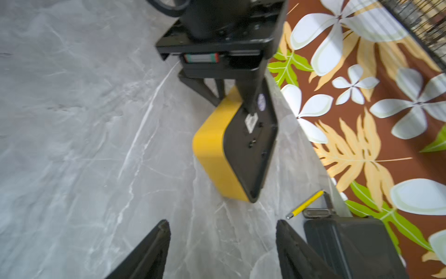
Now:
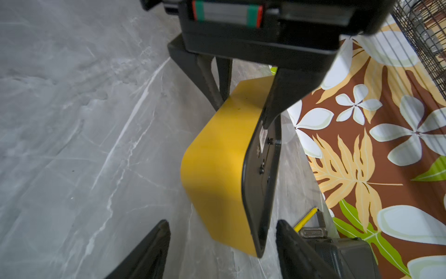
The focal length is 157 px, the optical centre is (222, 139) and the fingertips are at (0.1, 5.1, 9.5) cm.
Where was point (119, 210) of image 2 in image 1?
[138, 193]
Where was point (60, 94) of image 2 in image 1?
[91, 116]
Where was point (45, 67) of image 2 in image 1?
[79, 99]
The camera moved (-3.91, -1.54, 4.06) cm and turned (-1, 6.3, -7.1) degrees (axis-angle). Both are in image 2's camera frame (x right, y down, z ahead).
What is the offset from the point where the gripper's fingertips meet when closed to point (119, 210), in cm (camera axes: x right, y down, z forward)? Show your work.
In image 1: (138, 193)
Lens distortion: small
Corrected for the turn = (138, 193) rotated by (1, -6.3, 7.1) degrees = (108, 181)
Parallax in y = 181 - 210 = -29 px
Pixels from centre = 181 - 139 = 42 px
Depth = (focal length · move down - pixels from centre · move ahead) / parallax = (157 · (-1.54) - 42 · 4.06) / (-29) = (-241.78 - 170.52) / (-29) = -412.3 / (-29) = 14.2 cm
Right of the camera ≈ -9.3 cm
Down from the camera ≈ 6.0 cm
From the fingertips = (right, down, depth) - fingertips = (-9.3, 6.0, 14.2) - (0.1, 5.1, 9.5) = (-9.4, 0.9, 4.7) cm
Would the fingertips close on that exact spot? no
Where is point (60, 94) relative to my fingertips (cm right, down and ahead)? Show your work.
In image 1: (91, 116)
Lens distortion: small
Corrected for the turn = (91, 116) rotated by (1, -6.3, 7.1) degrees = (63, 92)
Parallax in x = 63 - 60 = 3 px, too small to triangulate
Depth by eye ≈ 14.6 cm
Right of the camera ≈ -15.1 cm
Down from the camera ≈ -3.9 cm
From the fingertips = (right, down, depth) - fingertips = (-15.1, -3.9, 14.6) - (0.1, 5.1, 9.5) = (-15.2, -9.0, 5.1) cm
Would the fingertips close on that exact spot? no
